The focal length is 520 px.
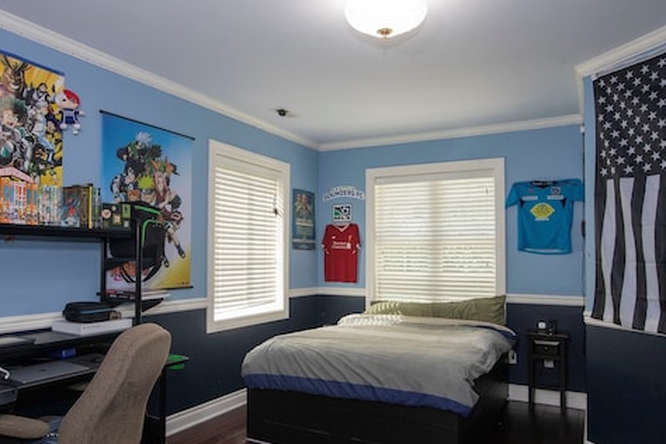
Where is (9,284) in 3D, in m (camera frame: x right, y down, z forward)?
(-1.74, 0.34, 2.67)

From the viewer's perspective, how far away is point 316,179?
5971 mm

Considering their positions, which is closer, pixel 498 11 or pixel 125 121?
pixel 498 11

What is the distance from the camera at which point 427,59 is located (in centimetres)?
349

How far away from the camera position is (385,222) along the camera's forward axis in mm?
5652

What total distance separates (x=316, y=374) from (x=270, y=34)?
210cm

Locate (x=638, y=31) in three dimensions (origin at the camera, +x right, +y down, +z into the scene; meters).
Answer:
(1.73, -1.08, 3.16)

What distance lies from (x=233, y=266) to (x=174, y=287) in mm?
818

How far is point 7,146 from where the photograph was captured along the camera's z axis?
107 inches

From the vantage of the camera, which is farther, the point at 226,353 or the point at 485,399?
the point at 226,353

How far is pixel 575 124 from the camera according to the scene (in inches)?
192

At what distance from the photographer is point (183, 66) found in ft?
11.6

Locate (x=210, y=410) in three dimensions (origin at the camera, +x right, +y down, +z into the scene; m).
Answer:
(-1.00, 1.54, 4.09)

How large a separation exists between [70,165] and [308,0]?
170 centimetres

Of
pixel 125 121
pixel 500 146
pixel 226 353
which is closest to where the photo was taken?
pixel 125 121

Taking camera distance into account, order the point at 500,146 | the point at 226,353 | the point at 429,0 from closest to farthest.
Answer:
the point at 429,0 < the point at 226,353 < the point at 500,146

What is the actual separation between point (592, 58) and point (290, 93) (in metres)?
2.09

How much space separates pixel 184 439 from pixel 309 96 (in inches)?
109

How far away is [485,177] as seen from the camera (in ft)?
17.1

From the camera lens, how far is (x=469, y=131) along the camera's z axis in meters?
5.27

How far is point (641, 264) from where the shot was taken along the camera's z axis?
316cm

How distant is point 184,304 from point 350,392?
1473 millimetres

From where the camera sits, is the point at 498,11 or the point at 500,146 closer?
the point at 498,11
